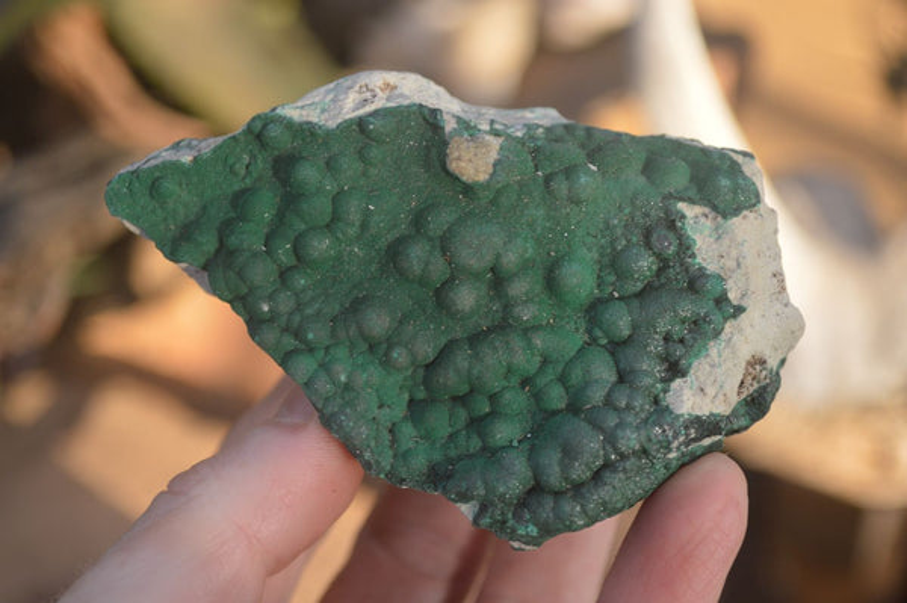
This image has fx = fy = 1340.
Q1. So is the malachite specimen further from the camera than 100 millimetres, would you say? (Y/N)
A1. Y

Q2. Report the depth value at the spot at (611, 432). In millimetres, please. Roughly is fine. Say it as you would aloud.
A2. One hundred eighty-three millimetres

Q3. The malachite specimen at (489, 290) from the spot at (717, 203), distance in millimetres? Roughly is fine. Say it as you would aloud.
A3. Thirty-six millimetres

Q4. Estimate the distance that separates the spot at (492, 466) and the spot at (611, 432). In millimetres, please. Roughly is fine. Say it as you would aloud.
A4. Seventeen millimetres

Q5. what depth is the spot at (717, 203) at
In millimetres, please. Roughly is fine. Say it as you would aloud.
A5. One hundred ninety-four millimetres

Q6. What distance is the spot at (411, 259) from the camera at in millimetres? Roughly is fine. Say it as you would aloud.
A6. One hundred ninety millimetres

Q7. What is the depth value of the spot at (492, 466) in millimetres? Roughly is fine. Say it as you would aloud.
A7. One hundred eighty-five millimetres

